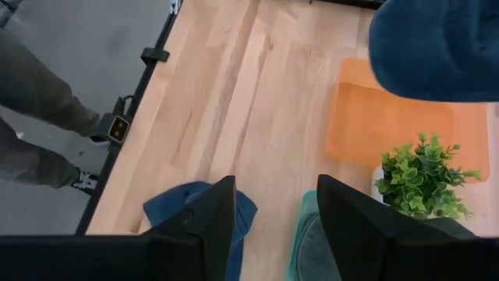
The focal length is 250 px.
Prompt: Should you shift left or right to be lined up with the small potted plant at (416, 182)?
Response: Hmm, right.

Prompt: How far away along the pointing direction is the small potted plant at (416, 182) from the gripper fingertips (cm)? Roughly is fine.
Response: I'd say 19 centimeters.

